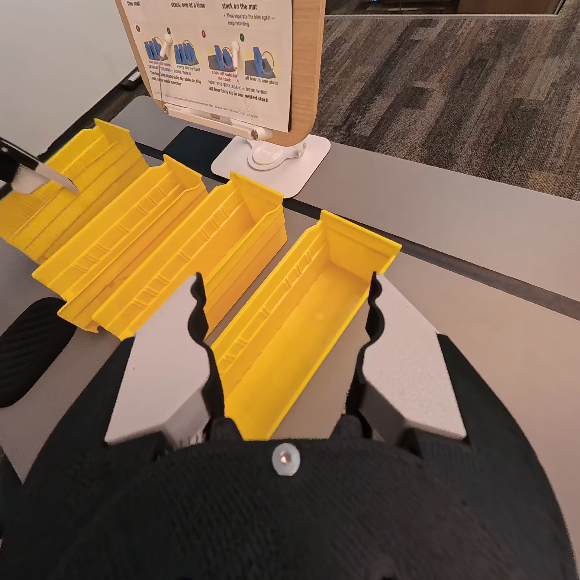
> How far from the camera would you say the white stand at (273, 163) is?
49.0 centimeters
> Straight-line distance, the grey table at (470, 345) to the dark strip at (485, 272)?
10.7 centimeters
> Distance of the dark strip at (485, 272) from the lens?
33.5 centimeters
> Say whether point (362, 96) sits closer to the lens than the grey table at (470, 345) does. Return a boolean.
false
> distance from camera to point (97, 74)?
221.1 centimeters
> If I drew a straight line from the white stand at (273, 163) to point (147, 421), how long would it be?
51.6 centimeters
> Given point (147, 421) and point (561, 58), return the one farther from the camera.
point (561, 58)
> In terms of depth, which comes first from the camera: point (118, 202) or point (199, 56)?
point (199, 56)
